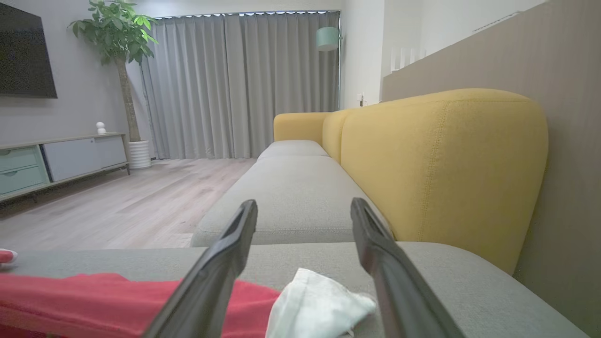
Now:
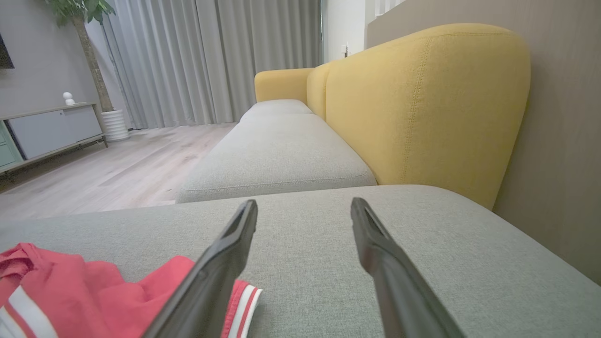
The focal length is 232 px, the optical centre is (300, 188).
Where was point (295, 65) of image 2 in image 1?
[312, 108]
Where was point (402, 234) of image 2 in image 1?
hidden
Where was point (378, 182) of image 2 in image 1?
[395, 235]
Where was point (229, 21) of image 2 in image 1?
[255, 68]
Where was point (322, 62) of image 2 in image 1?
[338, 107]
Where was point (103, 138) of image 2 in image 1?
[127, 165]
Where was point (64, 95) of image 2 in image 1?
[97, 124]
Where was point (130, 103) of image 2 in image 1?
[156, 135]
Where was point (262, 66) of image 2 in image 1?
[282, 108]
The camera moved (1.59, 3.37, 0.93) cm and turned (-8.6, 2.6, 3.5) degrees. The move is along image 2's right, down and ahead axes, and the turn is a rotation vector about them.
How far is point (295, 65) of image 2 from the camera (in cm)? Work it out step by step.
In image 1: (312, 108)
Lens distortion: small
Without the rotation = (312, 108) rotated by (8.6, -2.6, -3.5) degrees = (296, 66)
Parallax in x = 296 - 295 = 1 px, too small to triangulate
Depth by eye: about 340.6 cm
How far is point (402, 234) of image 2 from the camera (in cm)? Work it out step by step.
In image 1: hidden, so can't triangulate
Depth by eye: about 30.7 cm
